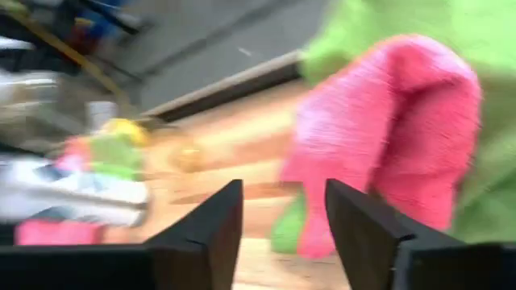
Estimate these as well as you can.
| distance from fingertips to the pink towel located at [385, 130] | 4.0 in |
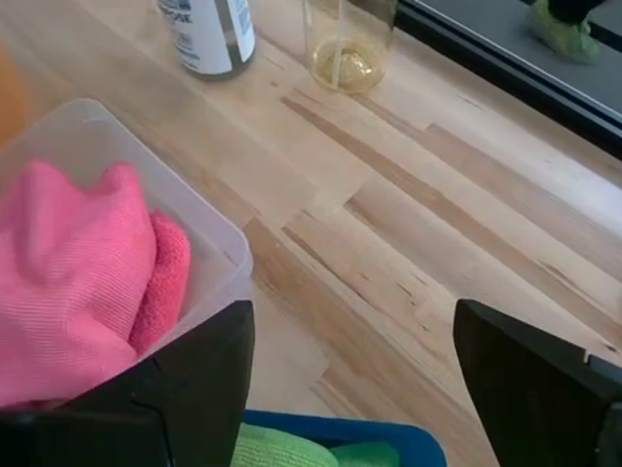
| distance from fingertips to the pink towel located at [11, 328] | 8.2 in |
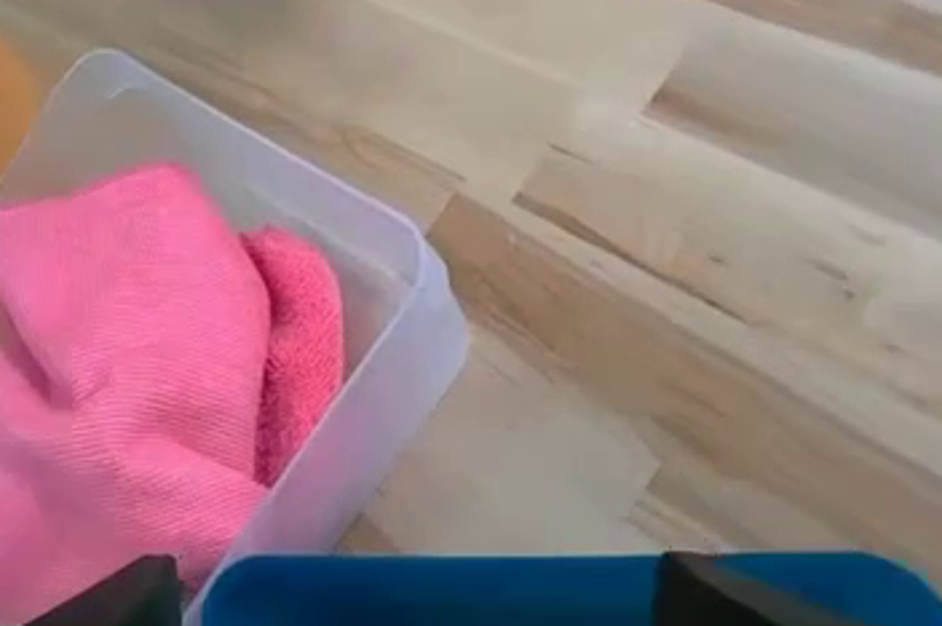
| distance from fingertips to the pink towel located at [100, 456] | 6.9 in |
